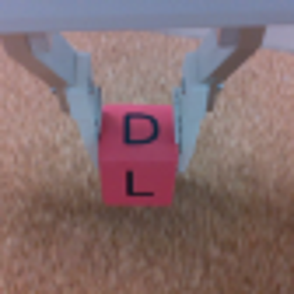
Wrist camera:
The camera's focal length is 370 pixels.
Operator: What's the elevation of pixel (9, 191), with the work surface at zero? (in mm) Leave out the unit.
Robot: 0
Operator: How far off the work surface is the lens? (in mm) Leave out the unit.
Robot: 170
